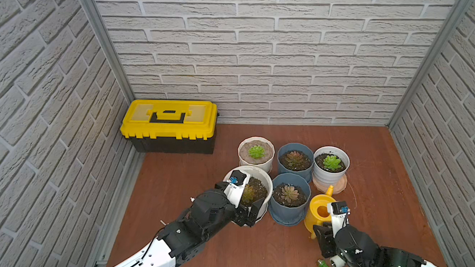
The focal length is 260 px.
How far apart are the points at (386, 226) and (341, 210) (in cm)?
37.9
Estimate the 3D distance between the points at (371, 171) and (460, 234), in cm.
34.8
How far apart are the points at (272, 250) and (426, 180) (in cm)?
66.9
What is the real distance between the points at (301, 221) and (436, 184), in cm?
52.9
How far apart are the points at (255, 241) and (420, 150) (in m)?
0.760
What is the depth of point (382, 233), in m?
0.900
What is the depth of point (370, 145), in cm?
116.6
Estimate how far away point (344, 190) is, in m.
1.009
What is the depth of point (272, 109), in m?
1.202
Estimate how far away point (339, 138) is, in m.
1.193
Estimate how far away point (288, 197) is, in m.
0.894
